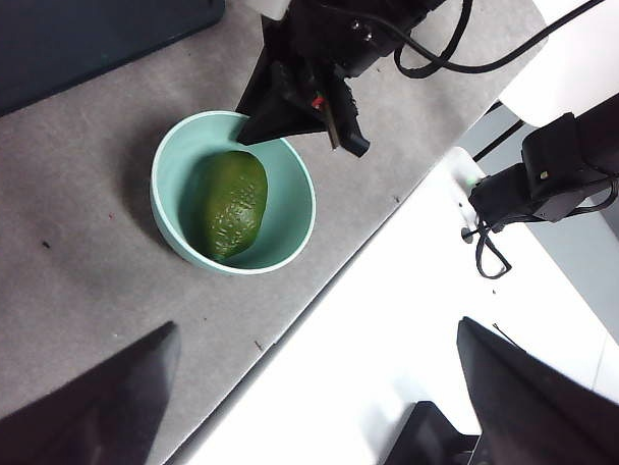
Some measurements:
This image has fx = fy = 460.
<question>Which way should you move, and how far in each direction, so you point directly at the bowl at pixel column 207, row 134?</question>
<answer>84 mm left, 11 mm up.</answer>
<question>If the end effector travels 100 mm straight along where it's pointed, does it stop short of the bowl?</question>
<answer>Yes.</answer>
